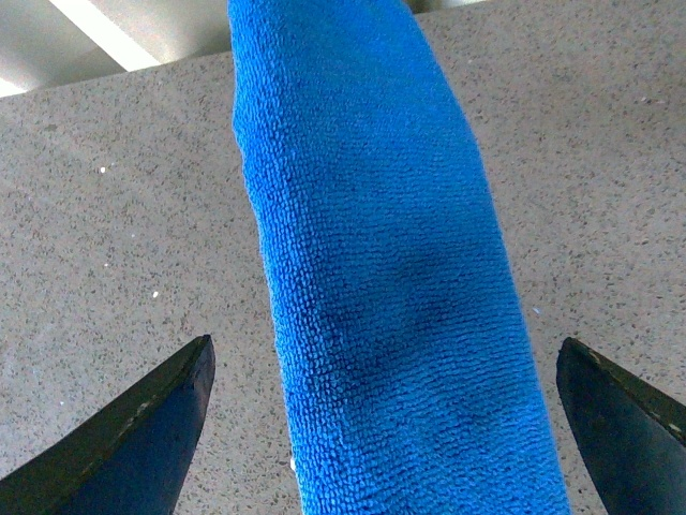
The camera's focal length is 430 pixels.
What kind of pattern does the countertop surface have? It's finely speckled, with small dark and light flecks on a grey-brown base.
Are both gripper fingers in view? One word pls Yes
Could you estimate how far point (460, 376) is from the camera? ~13.7 centimeters
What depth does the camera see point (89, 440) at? ~6.6 centimeters
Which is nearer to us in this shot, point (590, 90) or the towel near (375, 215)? The towel near (375, 215)
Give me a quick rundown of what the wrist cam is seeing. A long strip of blue fabric, likely a folded cloth or towel, lies on a speckled grey-brown surface and runs from the top of the frame to the bottom. Two dark, ridged gripper fingers show at the lower left and right, on either side of the cloth. Past the far edge of the surface there's a pale, shiny area at the top left.
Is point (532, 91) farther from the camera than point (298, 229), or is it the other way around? Point (532, 91)
